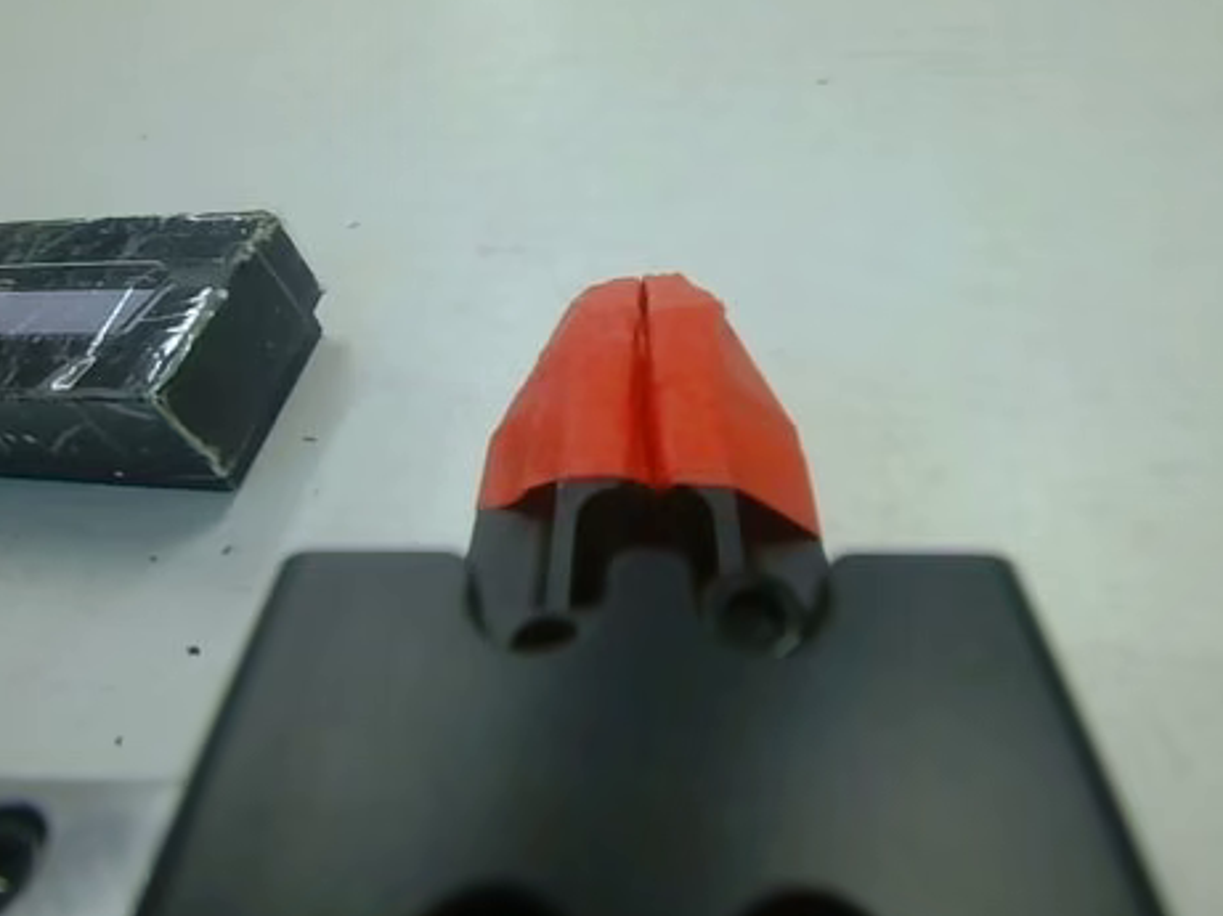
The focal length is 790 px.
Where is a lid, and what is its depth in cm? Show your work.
Position in the image: (17, 280)
Opposite edges: (42, 221), (42, 479)
Apparent size = 479 - 221 = 258 px
True size ~ 5.8 cm
Depth = focal length * true size / apparent size = 790 * 5.8 / 258 = 17.8 cm
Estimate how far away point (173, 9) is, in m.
0.339
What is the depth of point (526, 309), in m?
0.188
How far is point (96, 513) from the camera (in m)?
0.160
